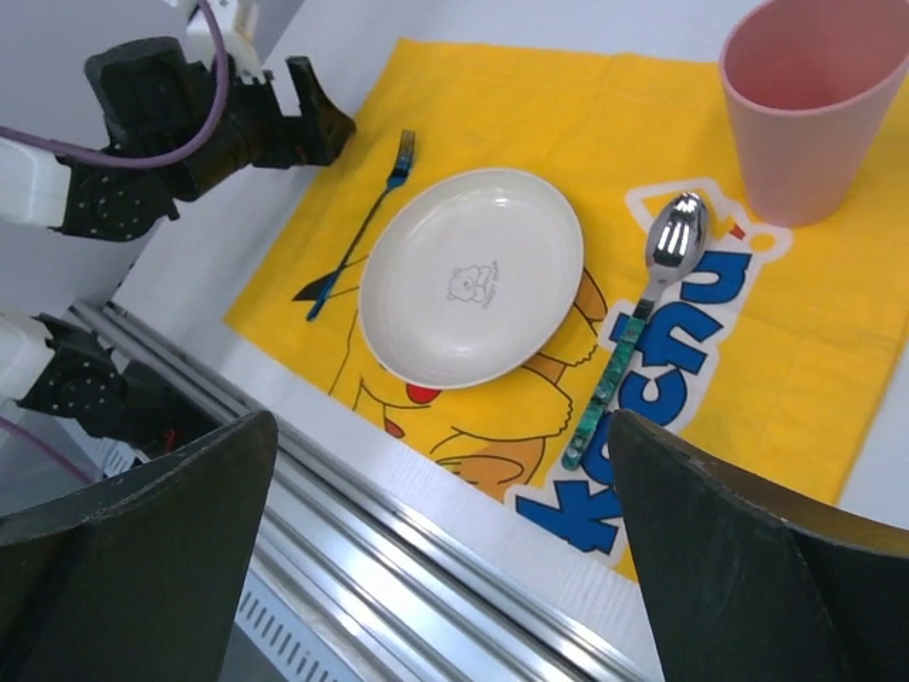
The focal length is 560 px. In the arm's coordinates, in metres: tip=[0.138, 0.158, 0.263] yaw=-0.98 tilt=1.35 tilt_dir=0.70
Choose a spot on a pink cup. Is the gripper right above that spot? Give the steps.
Pink cup: at (813, 70)
Where the gripper would land: (616, 533)
Gap right in the image ≈ 0.163 m
Gap up in the image ≈ 0.243 m
Image right, in the arm's axes = (cos(yaw), sin(yaw)) = (cos(-0.98), sin(-0.98)) = (0.557, -0.830)
Image up, in the arm's axes = (-sin(yaw), cos(yaw)) = (0.830, 0.557)
Move = gap right × image right + gap up × image up = 0.163 × (0.557, -0.830) + 0.243 × (0.830, 0.557) = (0.292, 0.000) m
Target = tip + move = (0.138, 0.158) + (0.292, 0.000) = (0.430, 0.158) m
Distance to move = √(0.292² + 0.000²) = 0.292 m
Lined up (within 0.02 m)? 0.292 ≥ 0.02, so no
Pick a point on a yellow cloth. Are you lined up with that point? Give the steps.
Yellow cloth: at (787, 365)
Where the gripper would land: (616, 533)
Gap right in the image ≈ 0.119 m
Gap up in the image ≈ 0.093 m
Image right, in the arm's axes = (cos(yaw), sin(yaw)) = (cos(-0.98), sin(-0.98)) = (0.557, -0.830)
Image up, in the arm's axes = (-sin(yaw), cos(yaw)) = (0.830, 0.557)
Move = gap right × image right + gap up × image up = 0.119 × (0.557, -0.830) + 0.093 × (0.830, 0.557) = (0.143, -0.047) m
Target = tip + move = (0.138, 0.158) + (0.143, -0.047) = (0.281, 0.111) m
Distance to move = √(0.143² + (-0.047)²) = 0.151 m
Lined up (within 0.02 m)? 0.151 ≥ 0.02, so no
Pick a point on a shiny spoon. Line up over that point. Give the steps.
Shiny spoon: at (676, 237)
Where the gripper would land: (616, 533)
Gap right in the image ≈ 0.071 m
Gap up in the image ≈ 0.188 m
Image right, in the arm's axes = (cos(yaw), sin(yaw)) = (cos(-0.98), sin(-0.98)) = (0.557, -0.830)
Image up, in the arm's axes = (-sin(yaw), cos(yaw)) = (0.830, 0.557)
Move = gap right × image right + gap up × image up = 0.071 × (0.557, -0.830) + 0.188 × (0.830, 0.557) = (0.196, 0.046) m
Target = tip + move = (0.138, 0.158) + (0.196, 0.046) = (0.334, 0.204) m
Distance to move = √(0.196² + 0.046²) = 0.201 m
Already lined up (within 0.02 m)? 0.201 ≥ 0.02, so no
